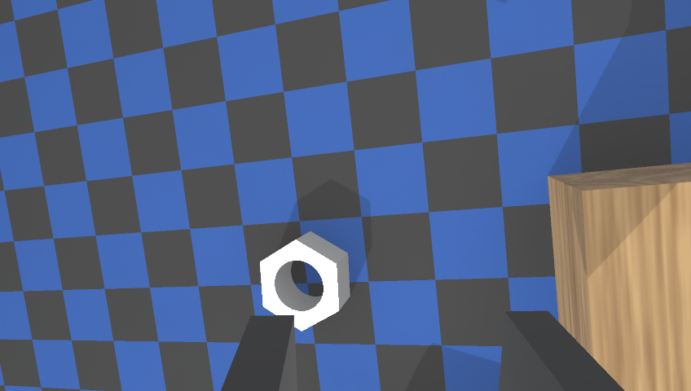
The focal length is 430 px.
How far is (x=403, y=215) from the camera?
13.8cm

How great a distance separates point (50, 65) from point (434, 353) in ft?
0.584

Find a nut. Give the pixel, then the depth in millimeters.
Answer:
(288, 292), 145 millimeters

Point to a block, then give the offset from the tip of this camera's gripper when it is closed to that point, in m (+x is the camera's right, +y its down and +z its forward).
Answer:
(627, 270), offset (0.047, -0.016, 0.009)

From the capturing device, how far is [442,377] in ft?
0.463

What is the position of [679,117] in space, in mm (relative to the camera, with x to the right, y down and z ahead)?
(89, -21, 115)

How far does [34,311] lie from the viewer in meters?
0.186

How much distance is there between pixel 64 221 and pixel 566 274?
0.598ft

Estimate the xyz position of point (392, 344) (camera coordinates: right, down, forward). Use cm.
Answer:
(1.6, 5.0, 14.5)

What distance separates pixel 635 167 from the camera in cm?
11.9

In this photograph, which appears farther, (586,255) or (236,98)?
(236,98)

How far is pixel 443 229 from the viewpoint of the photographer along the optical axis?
0.444ft

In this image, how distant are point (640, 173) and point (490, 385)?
0.077 metres

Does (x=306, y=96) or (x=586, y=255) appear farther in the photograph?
(x=306, y=96)

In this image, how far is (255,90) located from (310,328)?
0.084 metres

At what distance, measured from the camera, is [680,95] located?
11.5 cm

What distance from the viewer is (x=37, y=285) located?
184 mm

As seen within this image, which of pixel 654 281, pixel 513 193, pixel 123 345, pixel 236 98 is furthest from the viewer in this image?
pixel 123 345

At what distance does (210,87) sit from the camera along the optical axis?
151 millimetres
